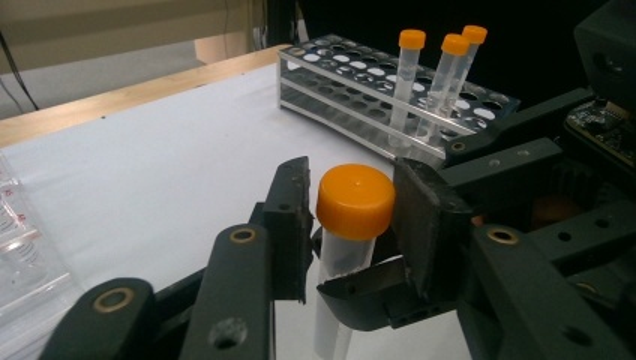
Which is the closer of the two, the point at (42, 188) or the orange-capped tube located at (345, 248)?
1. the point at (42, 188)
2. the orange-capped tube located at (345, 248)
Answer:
2
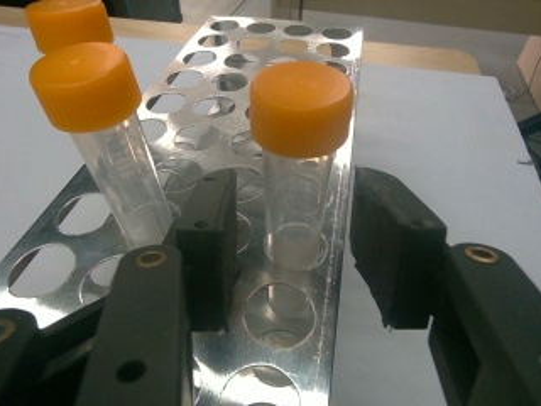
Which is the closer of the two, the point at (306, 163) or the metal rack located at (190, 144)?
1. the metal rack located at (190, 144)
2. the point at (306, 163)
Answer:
2
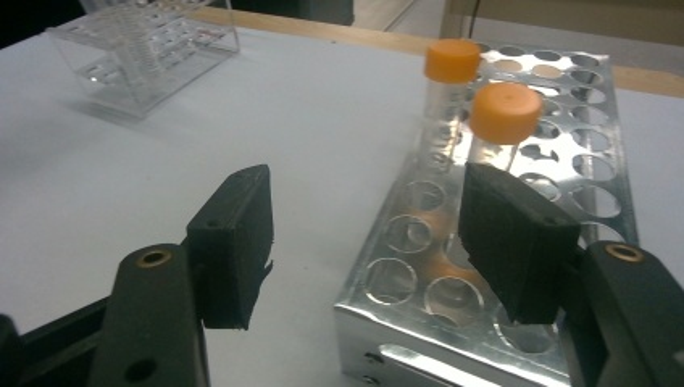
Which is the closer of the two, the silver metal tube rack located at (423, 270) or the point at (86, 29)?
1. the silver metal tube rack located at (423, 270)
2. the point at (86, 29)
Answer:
1
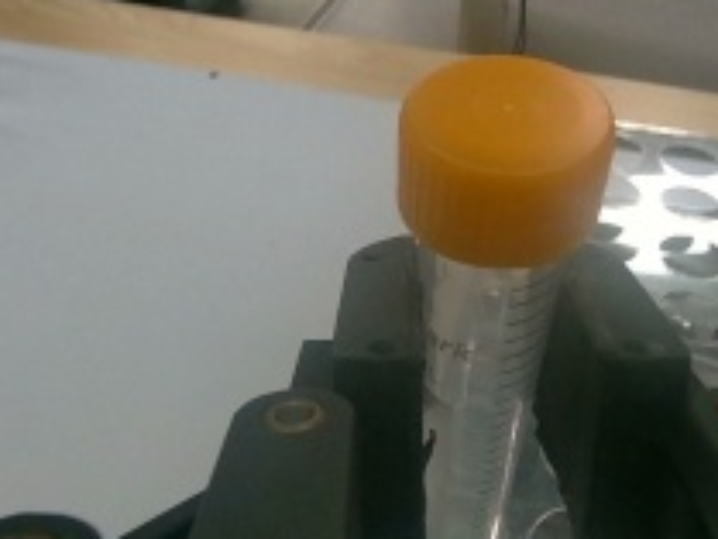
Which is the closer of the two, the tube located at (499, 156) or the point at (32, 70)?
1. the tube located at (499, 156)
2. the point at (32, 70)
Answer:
1
